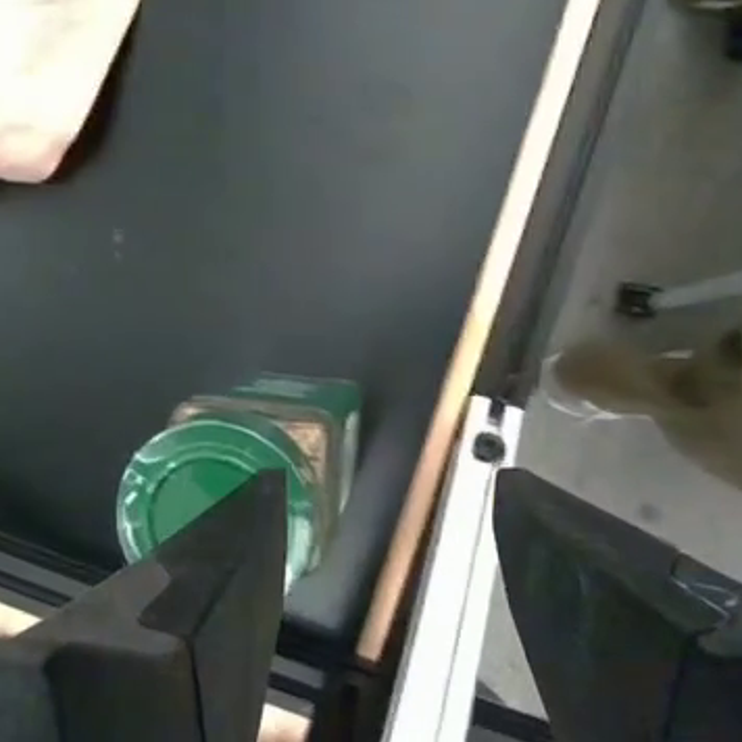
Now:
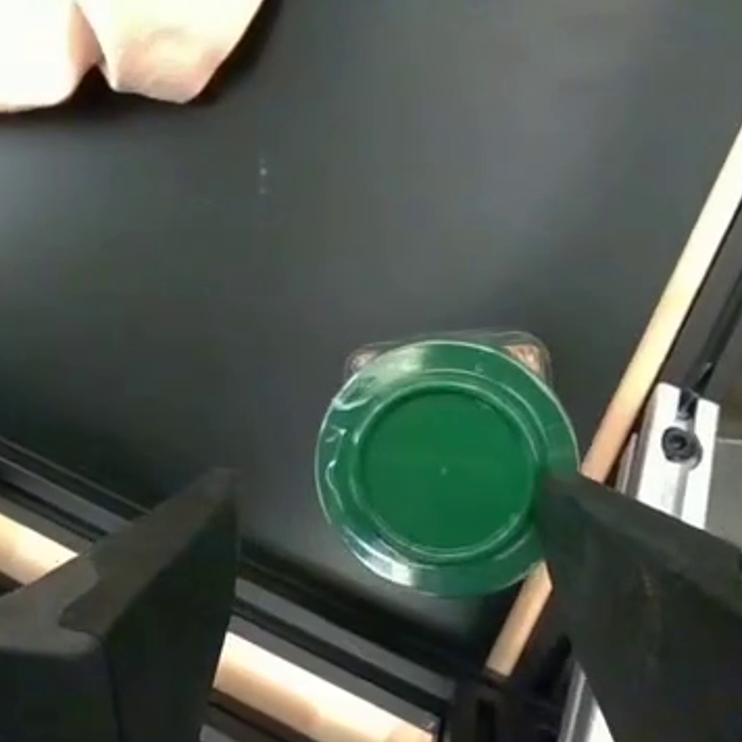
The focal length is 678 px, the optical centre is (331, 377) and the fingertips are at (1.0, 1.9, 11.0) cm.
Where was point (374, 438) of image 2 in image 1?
[162, 487]
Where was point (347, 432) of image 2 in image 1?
[144, 480]
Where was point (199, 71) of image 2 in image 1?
[48, 157]
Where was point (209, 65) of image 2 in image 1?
[56, 152]
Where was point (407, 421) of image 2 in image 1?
[186, 476]
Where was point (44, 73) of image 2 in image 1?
out of view
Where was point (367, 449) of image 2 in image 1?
[157, 494]
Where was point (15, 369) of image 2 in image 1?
out of view
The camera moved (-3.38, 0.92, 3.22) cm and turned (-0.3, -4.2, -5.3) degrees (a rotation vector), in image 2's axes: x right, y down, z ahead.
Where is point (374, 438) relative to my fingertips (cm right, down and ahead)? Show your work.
Match in image 1: (162, 487)
Lens distortion: small
Corrected for the turn = (162, 487) rotated by (0.3, 4.2, 5.3) degrees = (205, 468)
Shift in x = 205 - 374 = -169 px
Pixels from centre = 205 - 331 = -126 px
Depth = (focal length * move right - pixels from centre * move ahead) / shift = (678 * (-3.38) - (-126) * 3.22) / (-169) = (-2291.64 - (-405.72)) / (-169) = -1885.92 / (-169) = 11.2 cm
Right of the camera = (x - centre x) * depth / focal length = (374 - 331) * 11.2 / 678 = 0.7 cm
Down from the camera = (y - centre y) * depth / focal length = (438 - 377) * 11.2 / 678 = 1.0 cm
From the fingertips = (right, down, depth) - fingertips = (0.7, 1.0, 11.2) - (1.0, 1.9, 11.0) = (-0.3, -0.9, 0.2) cm
Between the fingers? yes
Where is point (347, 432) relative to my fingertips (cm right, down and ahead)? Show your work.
Match in image 1: (144, 480)
Lens distortion: small
Corrected for the turn = (144, 480) rotated by (0.3, 4.2, 5.3) degrees = (188, 459)
Shift in x = 188 - 347 = -159 px
Pixels from centre = 188 - 331 = -143 px
Depth = (focal length * move right - pixels from centre * move ahead) / shift = (678 * (-3.38) - (-143) * 3.22) / (-159) = (-2291.64 - (-460.46)) / (-159) = -1831.18 / (-159) = 11.5 cm
Right of the camera = (x - centre x) * depth / focal length = (347 - 331) * 11.5 / 678 = 0.3 cm
Down from the camera = (y - centre y) * depth / focal length = (432 - 377) * 11.5 / 678 = 0.9 cm
From the fingertips = (right, down, depth) - fingertips = (0.3, 0.9, 11.5) - (1.0, 1.9, 11.0) = (-0.7, -1.0, 0.5) cm
Between the fingers? maybe
